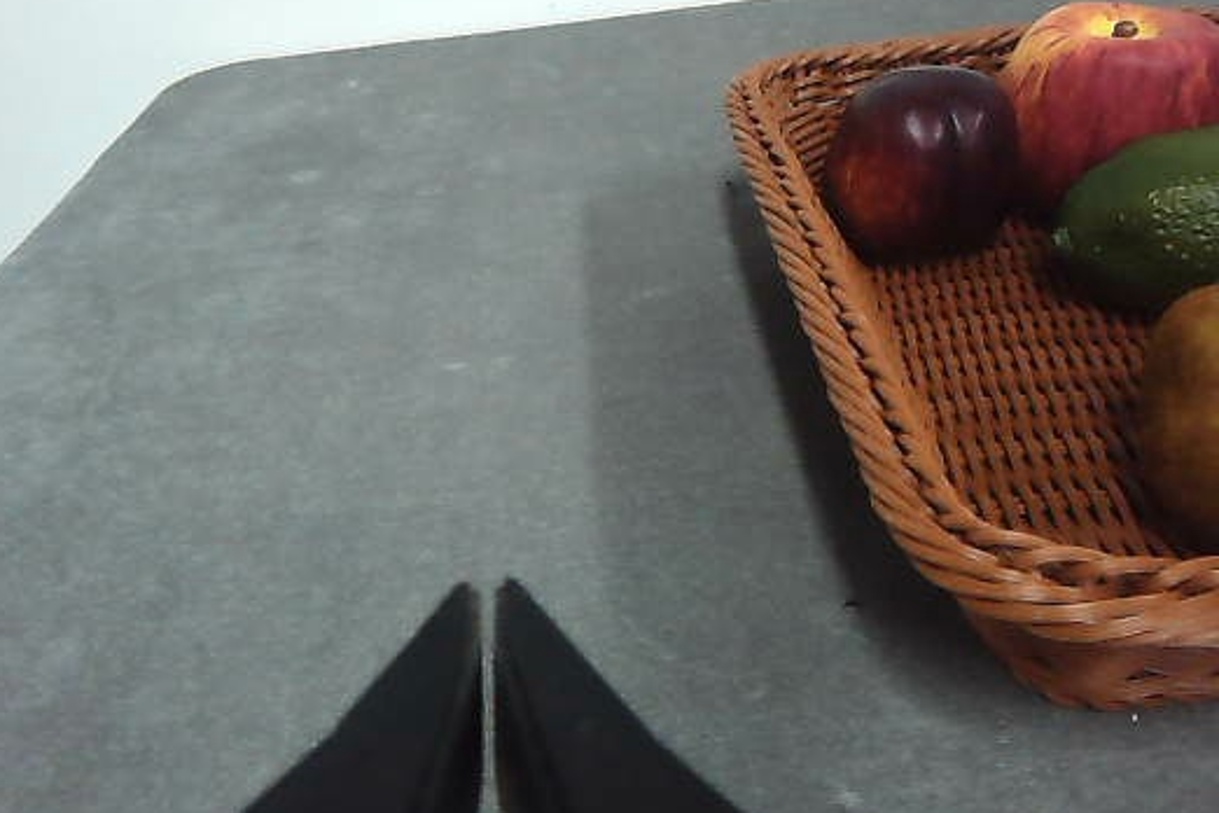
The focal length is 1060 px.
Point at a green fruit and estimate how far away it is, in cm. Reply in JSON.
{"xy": [1138, 223], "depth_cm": 30.7}
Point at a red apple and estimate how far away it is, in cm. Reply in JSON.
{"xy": [921, 160], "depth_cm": 34.1}
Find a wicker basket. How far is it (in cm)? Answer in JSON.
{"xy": [981, 386], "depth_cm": 31.0}
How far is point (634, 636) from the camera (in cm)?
26.5
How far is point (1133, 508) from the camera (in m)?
0.264
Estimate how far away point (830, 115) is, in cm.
41.0
